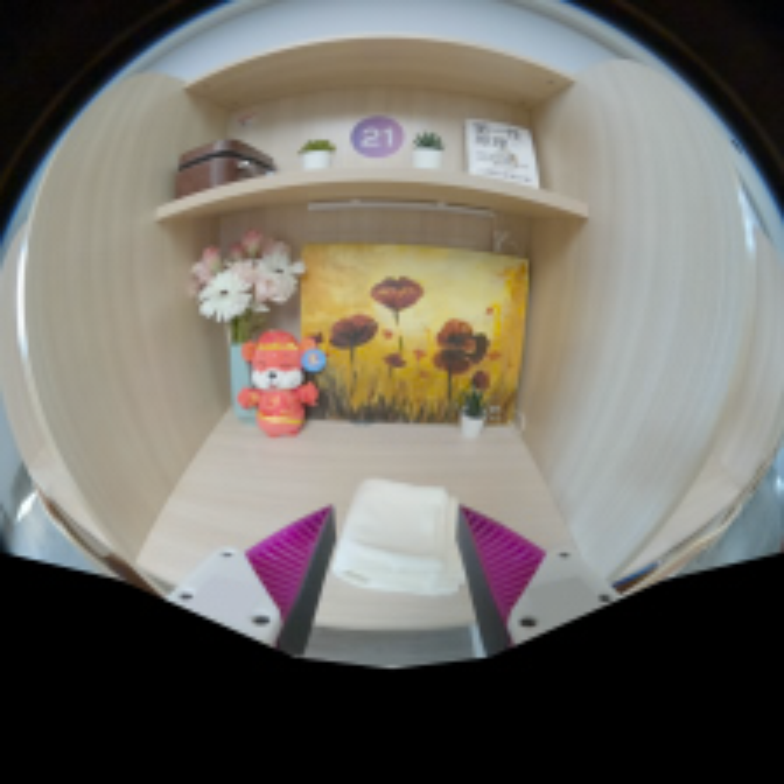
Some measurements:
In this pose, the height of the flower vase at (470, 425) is five centimetres.
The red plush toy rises twenty centimetres from the table.
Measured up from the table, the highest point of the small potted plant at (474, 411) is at twelve centimetres.
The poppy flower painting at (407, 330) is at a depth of sixty-four centimetres.
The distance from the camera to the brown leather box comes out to thirty-two centimetres.
